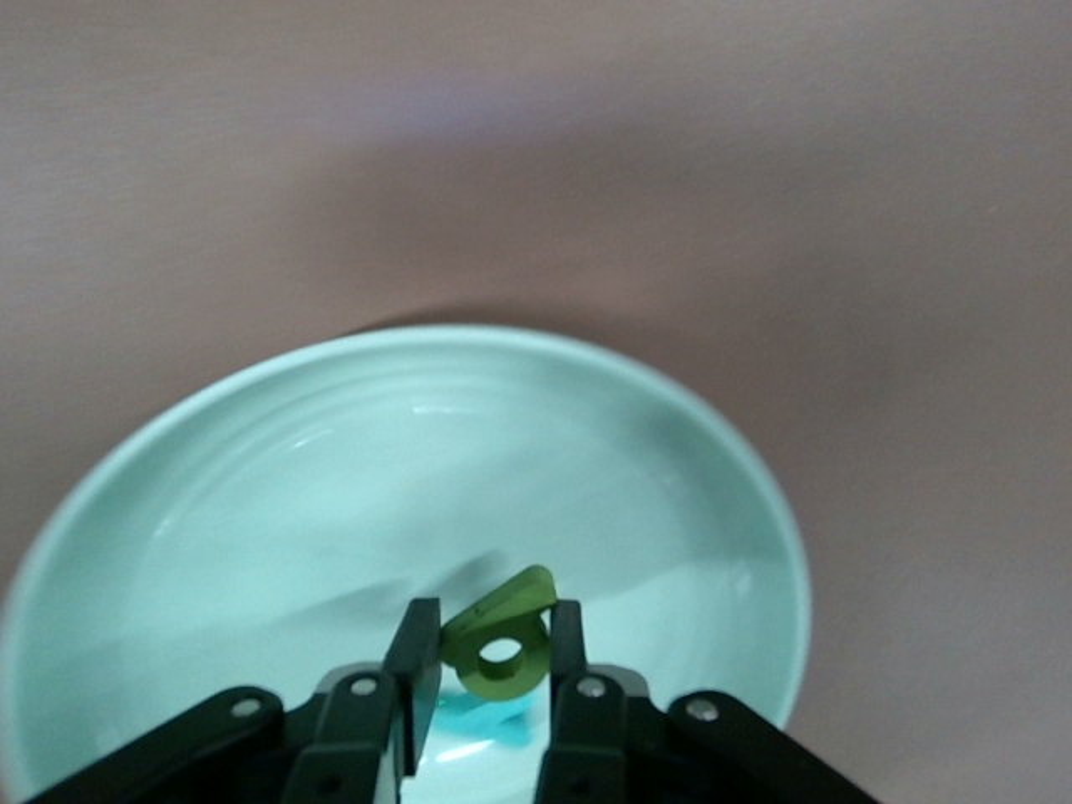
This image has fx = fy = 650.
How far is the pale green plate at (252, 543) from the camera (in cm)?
14.6
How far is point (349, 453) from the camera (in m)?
0.157
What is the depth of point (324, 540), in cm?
16.5
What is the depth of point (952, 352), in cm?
18.7
